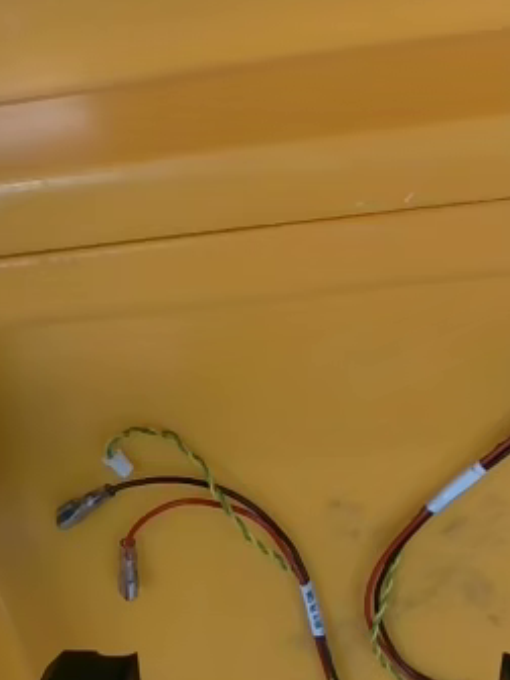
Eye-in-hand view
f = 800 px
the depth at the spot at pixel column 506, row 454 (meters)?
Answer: Roughly 0.234 m from the viewpoint.
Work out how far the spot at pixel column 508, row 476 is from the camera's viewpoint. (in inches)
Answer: Its depth is about 9.5 in.
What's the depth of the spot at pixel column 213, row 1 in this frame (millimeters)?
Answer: Close to 188 mm.
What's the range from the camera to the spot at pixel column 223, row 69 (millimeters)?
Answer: It's roughly 195 mm from the lens.
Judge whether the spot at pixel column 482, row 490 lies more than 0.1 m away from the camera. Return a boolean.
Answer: True
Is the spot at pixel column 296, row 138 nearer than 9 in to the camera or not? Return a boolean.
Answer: True
